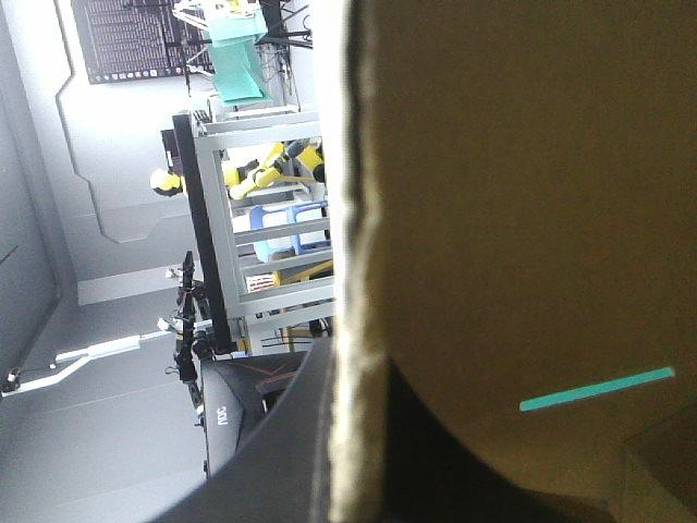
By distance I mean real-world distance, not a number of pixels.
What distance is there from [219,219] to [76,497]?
2270 millimetres

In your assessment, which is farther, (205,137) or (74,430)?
(74,430)

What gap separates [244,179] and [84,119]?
187.9 centimetres

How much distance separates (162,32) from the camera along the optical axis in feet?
13.281

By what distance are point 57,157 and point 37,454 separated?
218.2 centimetres

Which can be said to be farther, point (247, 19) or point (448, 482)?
point (247, 19)

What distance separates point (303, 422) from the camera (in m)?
0.082

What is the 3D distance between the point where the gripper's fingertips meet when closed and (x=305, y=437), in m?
0.043

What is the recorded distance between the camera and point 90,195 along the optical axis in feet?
14.085

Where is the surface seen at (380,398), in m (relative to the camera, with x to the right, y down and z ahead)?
(0.006, 0.027, 0.089)

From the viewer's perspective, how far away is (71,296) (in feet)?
14.528

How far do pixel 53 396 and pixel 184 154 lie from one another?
112.49 inches

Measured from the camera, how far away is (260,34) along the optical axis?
2964 millimetres

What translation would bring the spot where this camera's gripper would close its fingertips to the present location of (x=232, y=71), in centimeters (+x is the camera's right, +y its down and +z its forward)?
(-61.7, -93.4, 286.5)

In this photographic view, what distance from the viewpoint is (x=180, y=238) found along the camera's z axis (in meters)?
4.544

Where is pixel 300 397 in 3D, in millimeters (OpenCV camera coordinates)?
(-7, 27, 90)

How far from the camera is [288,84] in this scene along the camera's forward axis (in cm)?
384.9

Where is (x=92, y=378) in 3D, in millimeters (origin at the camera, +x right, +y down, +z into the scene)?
(-1699, 973, 3667)

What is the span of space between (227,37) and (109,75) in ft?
5.322

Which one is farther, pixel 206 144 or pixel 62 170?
pixel 62 170

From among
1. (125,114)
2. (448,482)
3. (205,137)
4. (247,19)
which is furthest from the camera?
(125,114)

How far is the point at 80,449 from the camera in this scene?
3.157 m

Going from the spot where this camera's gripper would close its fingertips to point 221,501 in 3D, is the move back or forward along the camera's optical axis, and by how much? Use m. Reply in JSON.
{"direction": "back", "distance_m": 0.058}

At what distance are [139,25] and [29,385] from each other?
118.05 inches

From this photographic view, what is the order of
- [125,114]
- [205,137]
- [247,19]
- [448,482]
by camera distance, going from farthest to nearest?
[125,114], [247,19], [205,137], [448,482]

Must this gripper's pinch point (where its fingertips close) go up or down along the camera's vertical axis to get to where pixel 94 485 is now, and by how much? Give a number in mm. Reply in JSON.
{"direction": "down", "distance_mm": 1331}

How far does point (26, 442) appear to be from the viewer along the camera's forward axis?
10.538 feet
